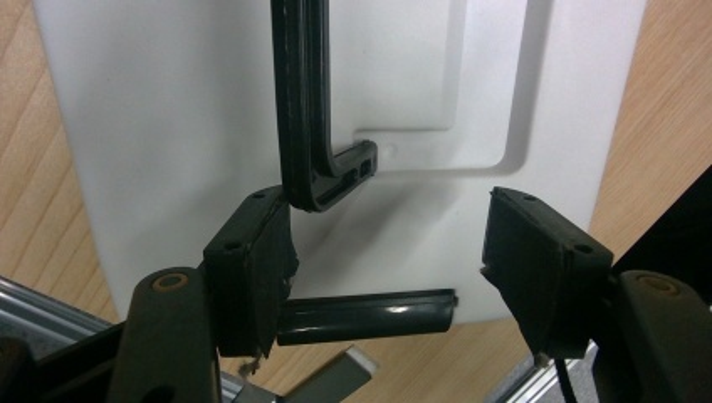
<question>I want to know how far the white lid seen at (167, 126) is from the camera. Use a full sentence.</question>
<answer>The white lid seen at (167, 126) appears at a camera distance of 0.109 meters.</answer>
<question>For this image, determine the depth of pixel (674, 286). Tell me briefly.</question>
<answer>Judging by eye, pixel (674, 286) is 0.066 meters from the camera.</answer>
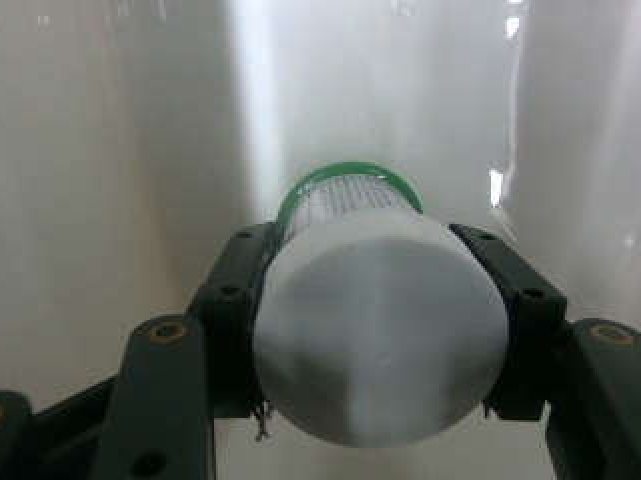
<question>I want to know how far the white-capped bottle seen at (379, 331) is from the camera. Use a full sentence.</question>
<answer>The white-capped bottle seen at (379, 331) appears at a camera distance of 0.072 meters.</answer>
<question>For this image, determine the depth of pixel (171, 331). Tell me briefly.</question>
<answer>Judging by eye, pixel (171, 331) is 0.073 meters from the camera.</answer>
